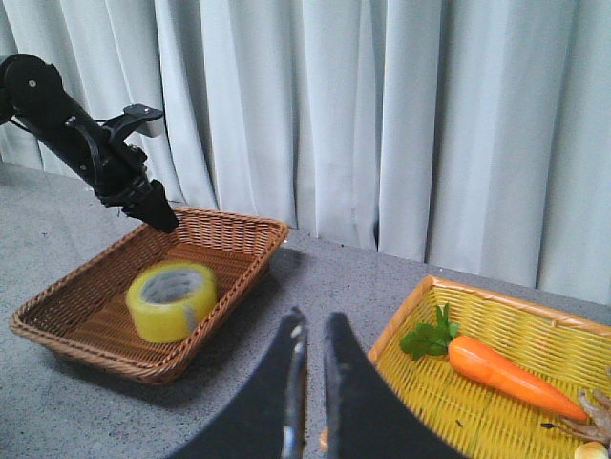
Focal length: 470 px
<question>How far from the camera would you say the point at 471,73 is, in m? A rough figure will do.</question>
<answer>Approximately 0.60 meters.</answer>
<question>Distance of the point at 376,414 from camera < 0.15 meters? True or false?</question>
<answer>True.</answer>
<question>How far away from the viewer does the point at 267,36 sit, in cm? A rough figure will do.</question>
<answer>Approximately 71 centimeters.</answer>
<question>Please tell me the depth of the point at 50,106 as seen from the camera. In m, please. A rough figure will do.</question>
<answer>Approximately 0.46 meters.</answer>
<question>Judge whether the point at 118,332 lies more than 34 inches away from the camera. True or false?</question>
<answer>False.</answer>
